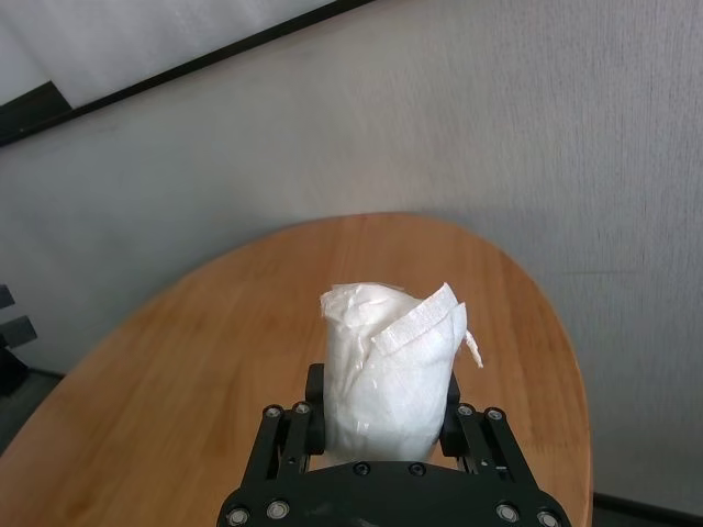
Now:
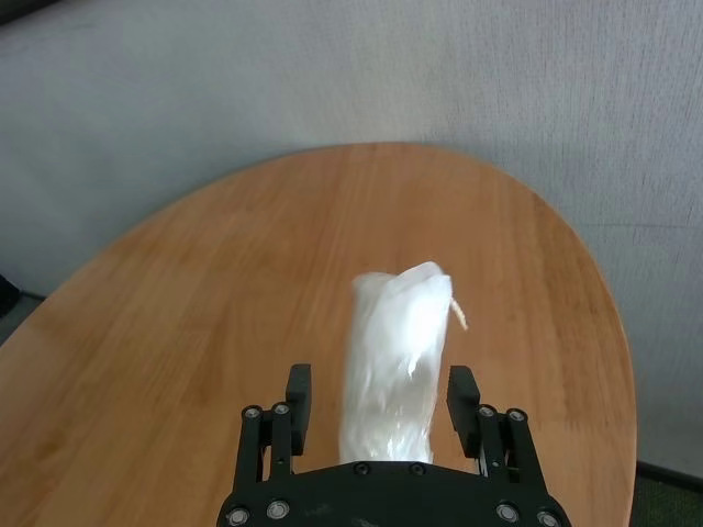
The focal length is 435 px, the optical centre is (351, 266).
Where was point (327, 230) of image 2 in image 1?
hidden
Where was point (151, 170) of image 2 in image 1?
[163, 246]
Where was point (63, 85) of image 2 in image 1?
[86, 176]
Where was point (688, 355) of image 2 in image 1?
[672, 390]
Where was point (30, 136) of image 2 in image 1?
[53, 221]
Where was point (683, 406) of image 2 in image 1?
[681, 443]
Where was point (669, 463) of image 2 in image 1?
[682, 506]
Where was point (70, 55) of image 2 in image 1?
[95, 152]
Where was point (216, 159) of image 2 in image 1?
[224, 234]
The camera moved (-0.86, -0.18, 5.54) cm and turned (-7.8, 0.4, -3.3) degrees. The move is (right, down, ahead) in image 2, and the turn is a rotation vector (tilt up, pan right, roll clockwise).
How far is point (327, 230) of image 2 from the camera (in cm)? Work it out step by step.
In image 1: hidden, so can't triangulate
Depth ≈ 43.0 cm
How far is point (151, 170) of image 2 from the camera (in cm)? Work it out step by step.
In image 1: (163, 246)
Lens distortion: small
Corrected for the turn = (163, 246) rotated by (7.8, -0.4, 3.3) degrees = (159, 175)
Shift in x = 159 − 151 = 8 px, too small to triangulate
Depth ≈ 78.0 cm
